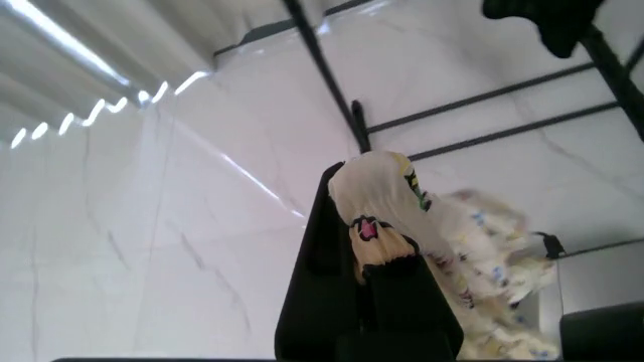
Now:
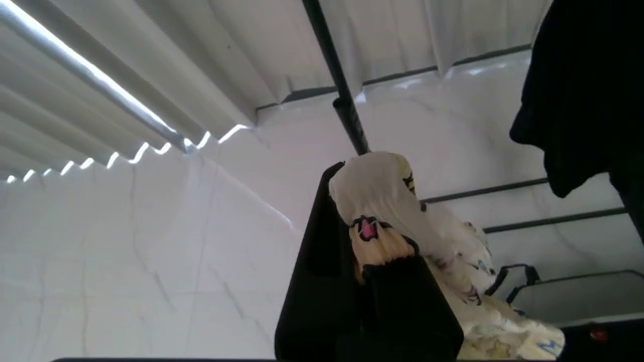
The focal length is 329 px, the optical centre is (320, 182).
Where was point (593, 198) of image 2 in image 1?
[582, 98]
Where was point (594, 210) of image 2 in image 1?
[583, 110]
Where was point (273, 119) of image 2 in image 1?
[232, 62]
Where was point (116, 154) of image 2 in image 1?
[70, 116]
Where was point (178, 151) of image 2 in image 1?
[133, 106]
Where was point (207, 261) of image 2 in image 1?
[164, 215]
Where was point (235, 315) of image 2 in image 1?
[194, 267]
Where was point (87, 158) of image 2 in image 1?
[39, 123]
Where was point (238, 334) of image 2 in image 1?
[197, 286]
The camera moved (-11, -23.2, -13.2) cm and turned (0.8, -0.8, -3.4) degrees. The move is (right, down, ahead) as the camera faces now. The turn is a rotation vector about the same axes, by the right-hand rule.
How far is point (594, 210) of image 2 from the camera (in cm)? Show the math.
Match in image 1: (583, 110)
Lens distortion: small
With the camera's turn undone = (583, 110) rotated by (-0.8, 0.8, 3.4) degrees = (594, 130)
Parallax in y = 130 − 210 = -80 px
Pixels from centre = 130 − 182 = -52 px
Depth = (focal length × move down − pixels from centre × move ahead) / parallax = (329 × (-23.2) − (-52) × (-13.2)) / (-80) = (-7632.8 − 686.4) / (-80) = -8319.2 / (-80) = 104.0 cm
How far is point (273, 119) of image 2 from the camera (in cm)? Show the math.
Match in image 1: (232, 62)
Lens distortion: small
With the camera's turn undone = (232, 62) rotated by (-0.8, 0.8, 3.4) degrees = (244, 63)
Parallax in y = 63 − 119 = -56 px
Pixels from centre = 63 − 182 = -119 px
Depth = (focal length × move down − pixels from centre × move ahead) / parallax = (329 × (-23.2) − (-119) × (-13.2)) / (-56) = (-7632.8 − 1570.8) / (-56) = -9203.6 / (-56) = 164.3 cm
